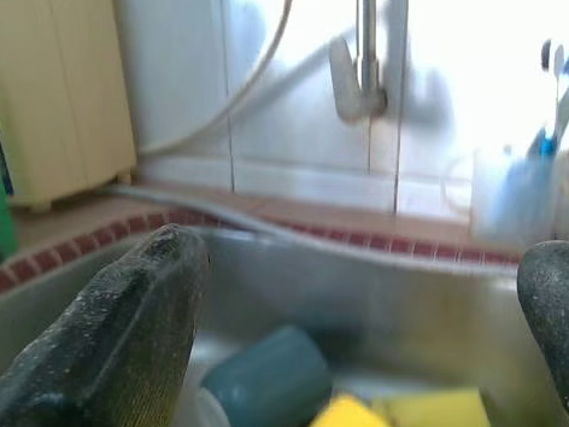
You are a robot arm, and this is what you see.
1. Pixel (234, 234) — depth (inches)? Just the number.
18.2
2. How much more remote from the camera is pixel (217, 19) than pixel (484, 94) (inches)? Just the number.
3.7
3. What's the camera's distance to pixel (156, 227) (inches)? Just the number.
18.9
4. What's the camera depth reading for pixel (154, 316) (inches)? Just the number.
2.9
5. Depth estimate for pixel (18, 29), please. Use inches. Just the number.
16.7
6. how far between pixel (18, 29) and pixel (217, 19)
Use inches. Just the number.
6.9
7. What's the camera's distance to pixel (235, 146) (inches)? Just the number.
21.1
